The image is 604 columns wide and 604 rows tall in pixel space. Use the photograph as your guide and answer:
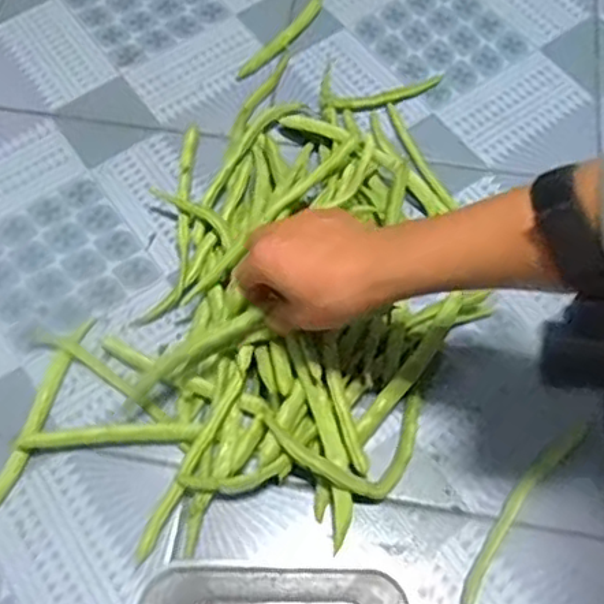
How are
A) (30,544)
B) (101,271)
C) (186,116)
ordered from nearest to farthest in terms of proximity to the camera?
(30,544) < (101,271) < (186,116)

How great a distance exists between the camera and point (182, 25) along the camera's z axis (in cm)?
74.8

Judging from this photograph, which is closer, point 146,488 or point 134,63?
point 146,488

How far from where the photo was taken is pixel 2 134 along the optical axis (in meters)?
0.688

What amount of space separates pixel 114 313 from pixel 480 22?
467 millimetres

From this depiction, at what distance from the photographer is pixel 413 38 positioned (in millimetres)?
746

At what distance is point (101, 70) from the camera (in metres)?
0.718

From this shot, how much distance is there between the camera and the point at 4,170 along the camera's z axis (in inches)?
26.37

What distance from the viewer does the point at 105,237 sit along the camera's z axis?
64.2cm

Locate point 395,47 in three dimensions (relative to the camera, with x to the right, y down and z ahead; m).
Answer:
(0.092, -0.252, 0.740)

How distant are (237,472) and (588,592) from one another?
0.255 m

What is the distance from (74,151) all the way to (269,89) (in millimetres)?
191

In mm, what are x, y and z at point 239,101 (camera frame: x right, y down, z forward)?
(-60, -191, 709)

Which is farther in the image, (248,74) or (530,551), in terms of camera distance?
(248,74)

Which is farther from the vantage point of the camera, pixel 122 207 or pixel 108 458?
pixel 122 207

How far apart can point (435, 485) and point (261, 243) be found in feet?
0.761

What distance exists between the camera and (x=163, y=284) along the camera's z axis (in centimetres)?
62.5

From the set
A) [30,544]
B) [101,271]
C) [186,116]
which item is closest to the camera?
[30,544]

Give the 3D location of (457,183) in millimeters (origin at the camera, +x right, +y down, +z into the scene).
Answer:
(136, -105, 667)

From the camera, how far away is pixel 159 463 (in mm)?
561

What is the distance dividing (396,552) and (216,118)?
411mm

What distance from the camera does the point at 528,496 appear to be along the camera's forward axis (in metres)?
0.561

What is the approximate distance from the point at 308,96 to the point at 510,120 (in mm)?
191
